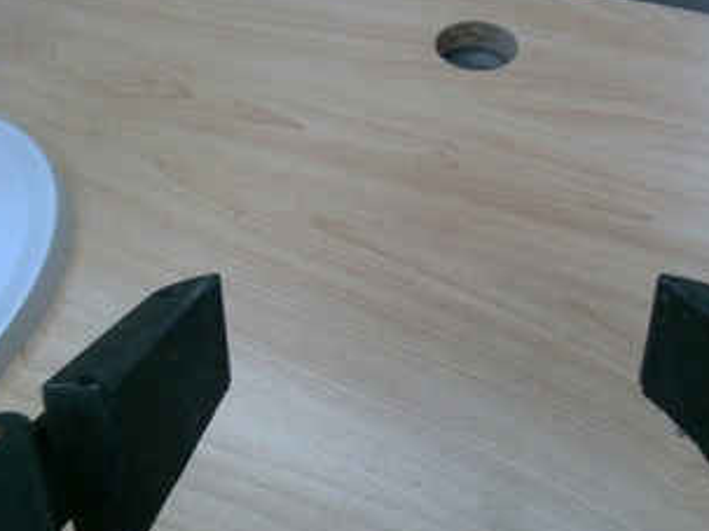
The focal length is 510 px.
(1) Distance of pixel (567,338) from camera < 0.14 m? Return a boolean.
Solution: false
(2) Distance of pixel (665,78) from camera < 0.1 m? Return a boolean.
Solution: false
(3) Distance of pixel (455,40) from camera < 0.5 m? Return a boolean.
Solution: true
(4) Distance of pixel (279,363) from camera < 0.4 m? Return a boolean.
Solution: true
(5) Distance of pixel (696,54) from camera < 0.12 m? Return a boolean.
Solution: false
